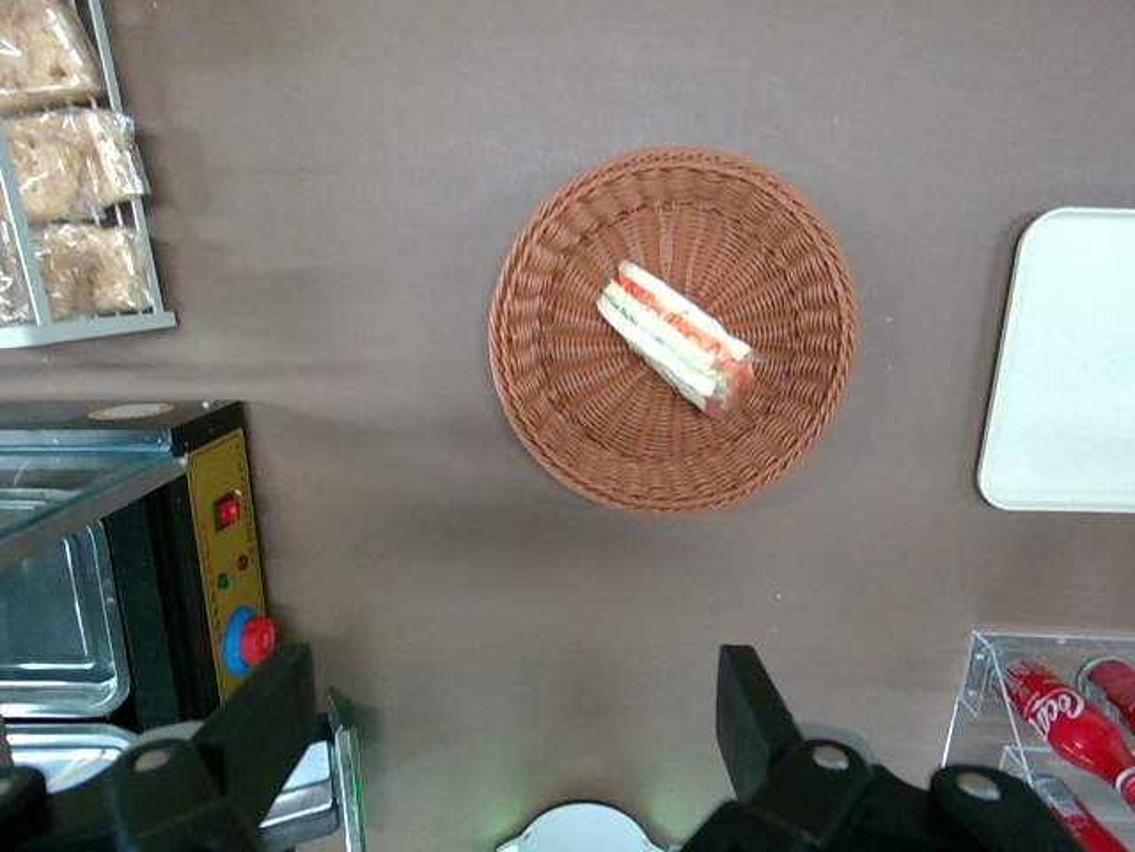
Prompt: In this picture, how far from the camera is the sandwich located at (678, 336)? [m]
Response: 0.499 meters

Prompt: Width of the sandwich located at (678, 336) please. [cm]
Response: 5.5 centimeters

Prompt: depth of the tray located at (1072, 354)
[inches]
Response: 23.7 inches

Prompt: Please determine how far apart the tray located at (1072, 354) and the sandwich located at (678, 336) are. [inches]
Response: 14.9 inches

